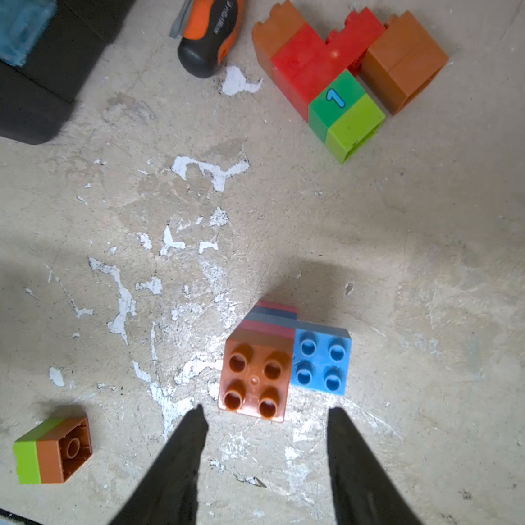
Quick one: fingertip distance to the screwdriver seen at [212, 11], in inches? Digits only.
9.0
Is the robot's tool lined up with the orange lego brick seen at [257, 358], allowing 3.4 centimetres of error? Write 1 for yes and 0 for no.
1
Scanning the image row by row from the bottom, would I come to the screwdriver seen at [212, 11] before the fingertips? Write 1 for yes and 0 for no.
0
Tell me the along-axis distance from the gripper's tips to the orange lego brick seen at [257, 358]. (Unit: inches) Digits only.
1.6
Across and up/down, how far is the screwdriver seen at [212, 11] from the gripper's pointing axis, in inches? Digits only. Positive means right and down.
-1.4, -5.2
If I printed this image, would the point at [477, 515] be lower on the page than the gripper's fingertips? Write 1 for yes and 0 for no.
1
